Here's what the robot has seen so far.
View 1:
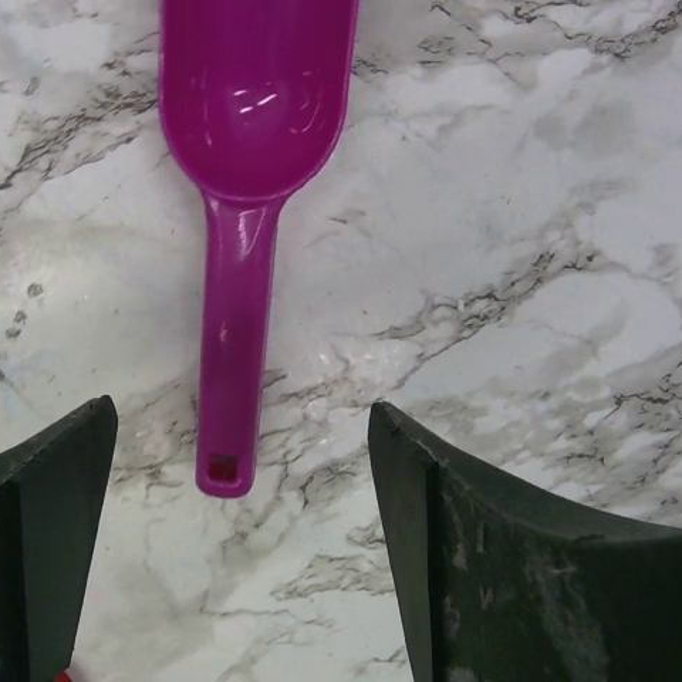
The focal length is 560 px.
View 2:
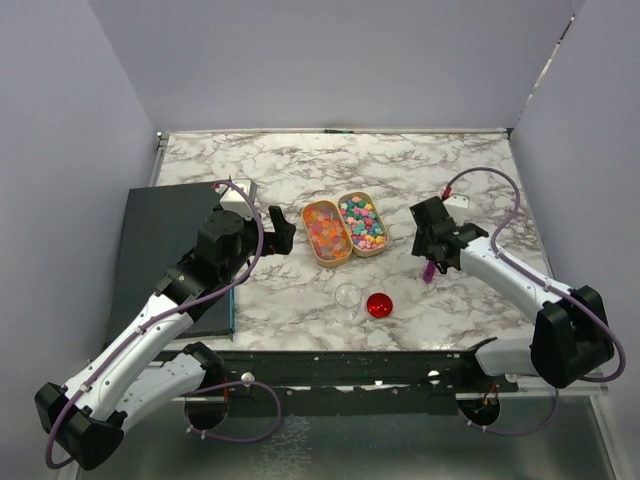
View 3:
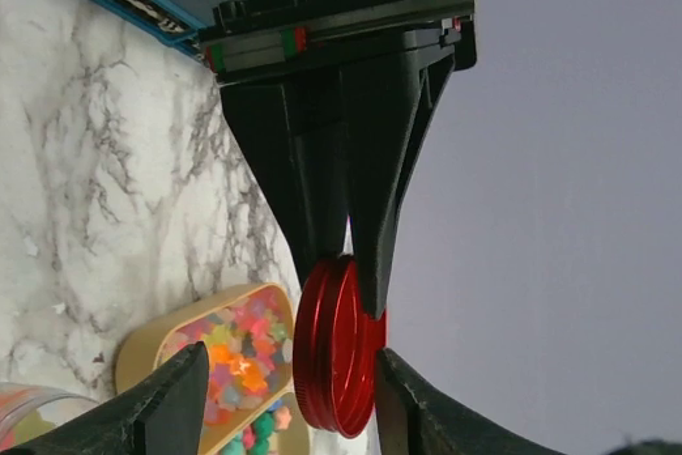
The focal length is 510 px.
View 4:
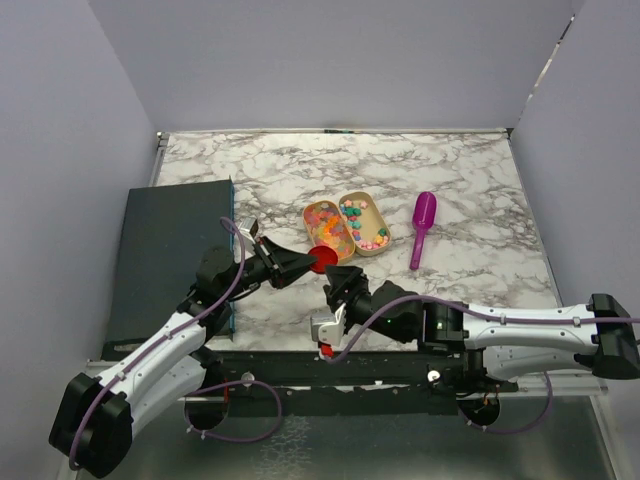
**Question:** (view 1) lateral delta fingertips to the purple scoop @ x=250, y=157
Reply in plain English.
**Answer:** That's 0.3 centimeters right.

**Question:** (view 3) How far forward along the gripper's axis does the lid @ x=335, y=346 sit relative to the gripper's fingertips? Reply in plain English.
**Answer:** 0.8 centimeters.

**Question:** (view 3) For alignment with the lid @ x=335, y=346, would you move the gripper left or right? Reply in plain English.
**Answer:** Looks like right.

